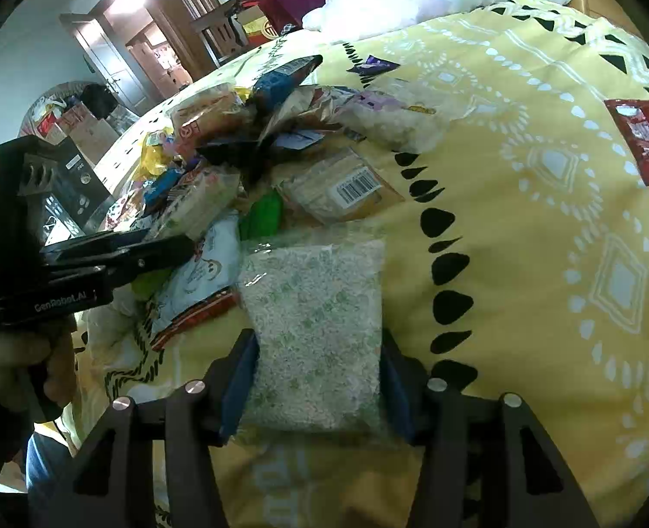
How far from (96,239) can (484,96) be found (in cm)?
36.2

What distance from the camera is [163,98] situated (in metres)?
2.264

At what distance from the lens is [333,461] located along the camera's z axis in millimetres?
85

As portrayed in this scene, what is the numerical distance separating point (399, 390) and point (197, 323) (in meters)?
0.119

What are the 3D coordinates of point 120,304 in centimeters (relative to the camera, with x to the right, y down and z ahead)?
(-15.8, 3.1, 16.0)

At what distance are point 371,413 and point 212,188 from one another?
152 millimetres

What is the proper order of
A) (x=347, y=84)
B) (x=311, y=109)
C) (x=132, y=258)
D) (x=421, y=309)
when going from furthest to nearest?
(x=347, y=84) > (x=311, y=109) > (x=132, y=258) > (x=421, y=309)

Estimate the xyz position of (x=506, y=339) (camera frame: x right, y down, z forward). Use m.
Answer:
(0.070, 0.028, 0.081)

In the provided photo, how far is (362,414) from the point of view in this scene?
7.9 centimetres

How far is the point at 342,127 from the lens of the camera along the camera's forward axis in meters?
0.204

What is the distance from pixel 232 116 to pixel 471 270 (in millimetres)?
192

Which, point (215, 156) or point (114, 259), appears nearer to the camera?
point (114, 259)

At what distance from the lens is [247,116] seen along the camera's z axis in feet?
0.586

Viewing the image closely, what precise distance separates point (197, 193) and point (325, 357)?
0.439ft

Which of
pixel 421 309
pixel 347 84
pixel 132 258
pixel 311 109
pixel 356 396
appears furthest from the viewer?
pixel 347 84

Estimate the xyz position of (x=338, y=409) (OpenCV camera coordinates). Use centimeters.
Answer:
(0.5, 5.0, 8.2)

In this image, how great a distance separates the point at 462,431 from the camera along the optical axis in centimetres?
5.0

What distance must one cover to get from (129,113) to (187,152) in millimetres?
2400

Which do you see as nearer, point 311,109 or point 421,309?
point 421,309

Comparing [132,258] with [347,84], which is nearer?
[132,258]

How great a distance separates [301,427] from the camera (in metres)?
0.084

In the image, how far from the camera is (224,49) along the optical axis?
139.2cm

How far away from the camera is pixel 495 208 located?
0.116 meters
